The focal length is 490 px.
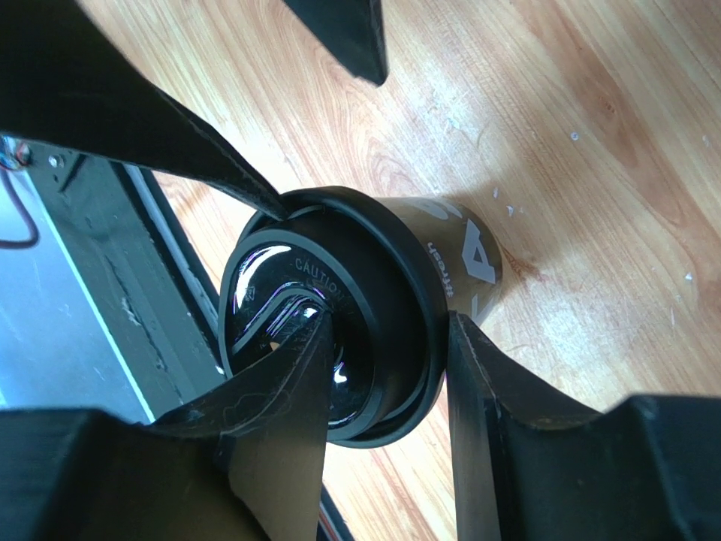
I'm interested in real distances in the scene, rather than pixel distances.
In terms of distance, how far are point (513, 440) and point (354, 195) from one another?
0.319 ft

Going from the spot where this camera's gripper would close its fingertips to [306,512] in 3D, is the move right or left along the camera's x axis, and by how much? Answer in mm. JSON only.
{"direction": "left", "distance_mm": 19}

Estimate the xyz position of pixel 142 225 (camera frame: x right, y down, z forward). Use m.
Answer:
(-0.167, -0.035, 0.382)

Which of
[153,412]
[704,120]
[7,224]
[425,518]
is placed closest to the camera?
[704,120]

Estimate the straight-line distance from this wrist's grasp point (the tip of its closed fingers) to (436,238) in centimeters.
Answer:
3.3

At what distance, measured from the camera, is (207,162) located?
0.108 m

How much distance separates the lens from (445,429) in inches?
10.27

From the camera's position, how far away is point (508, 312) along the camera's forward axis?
0.223 metres

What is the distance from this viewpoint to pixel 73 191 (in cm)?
42.5

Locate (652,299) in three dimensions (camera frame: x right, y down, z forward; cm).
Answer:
(11.6, 1.2, 18.5)

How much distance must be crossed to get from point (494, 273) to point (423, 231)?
0.185ft

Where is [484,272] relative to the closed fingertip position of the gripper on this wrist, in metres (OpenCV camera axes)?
(0.039, -0.016, 0.032)

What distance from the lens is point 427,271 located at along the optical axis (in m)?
0.135

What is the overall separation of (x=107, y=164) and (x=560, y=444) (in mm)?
421

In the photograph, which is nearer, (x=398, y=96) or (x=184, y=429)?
(x=184, y=429)

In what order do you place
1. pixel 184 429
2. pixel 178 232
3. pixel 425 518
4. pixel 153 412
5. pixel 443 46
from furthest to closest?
pixel 153 412, pixel 178 232, pixel 425 518, pixel 443 46, pixel 184 429

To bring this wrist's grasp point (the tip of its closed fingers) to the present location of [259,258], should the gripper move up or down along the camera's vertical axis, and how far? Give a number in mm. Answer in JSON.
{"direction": "up", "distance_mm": 20}

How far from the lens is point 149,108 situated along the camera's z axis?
3.47 inches

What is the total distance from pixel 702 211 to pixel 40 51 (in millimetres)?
197

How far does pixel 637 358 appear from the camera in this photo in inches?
7.63

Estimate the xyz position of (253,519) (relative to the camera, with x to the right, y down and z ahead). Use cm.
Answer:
(-1.4, 3.3, 6.6)

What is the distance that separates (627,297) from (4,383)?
74.1cm

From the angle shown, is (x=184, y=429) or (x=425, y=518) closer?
(x=184, y=429)

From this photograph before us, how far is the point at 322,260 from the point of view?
0.452 ft

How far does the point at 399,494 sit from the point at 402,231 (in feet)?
0.704

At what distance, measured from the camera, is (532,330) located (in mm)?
218

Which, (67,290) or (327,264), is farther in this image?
(67,290)
